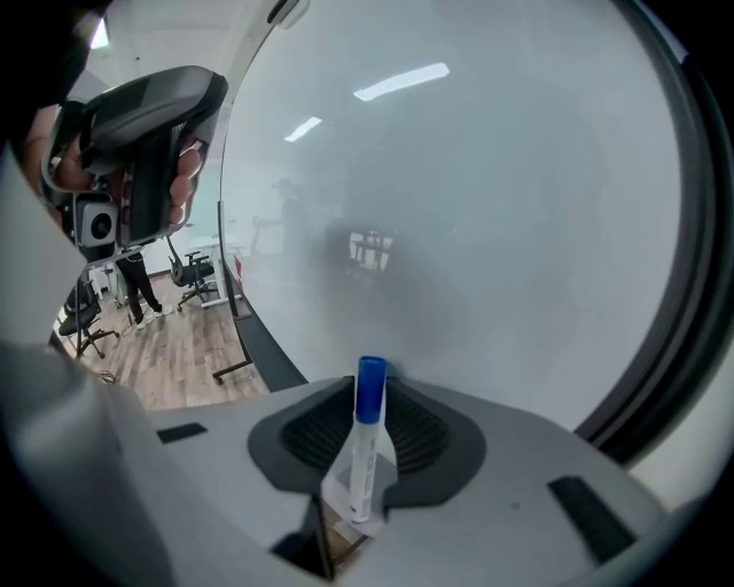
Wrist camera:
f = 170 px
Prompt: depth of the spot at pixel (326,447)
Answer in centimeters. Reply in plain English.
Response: In this image, the depth of the spot at pixel (326,447) is roughly 6.9 centimeters.

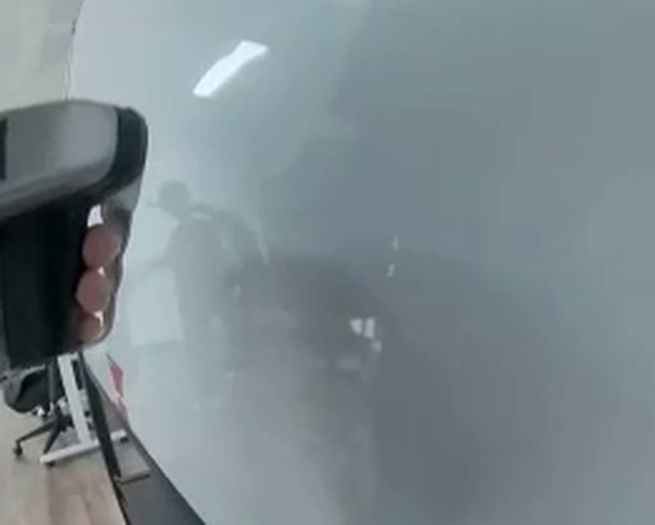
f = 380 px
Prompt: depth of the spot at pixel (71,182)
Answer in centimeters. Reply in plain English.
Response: In this image, the depth of the spot at pixel (71,182) is roughly 10.7 centimeters.

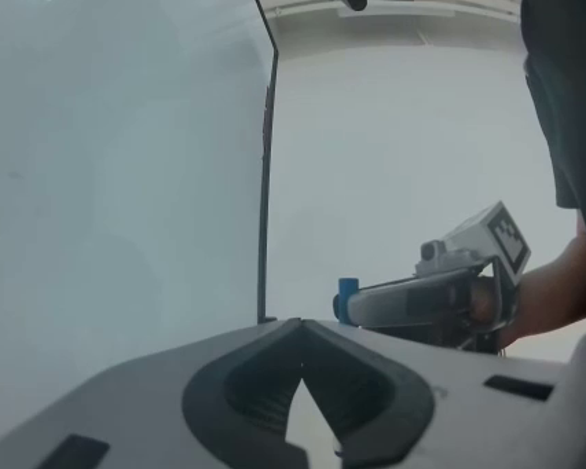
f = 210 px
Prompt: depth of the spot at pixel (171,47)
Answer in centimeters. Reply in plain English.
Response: In this image, the depth of the spot at pixel (171,47) is roughly 12.1 centimeters.

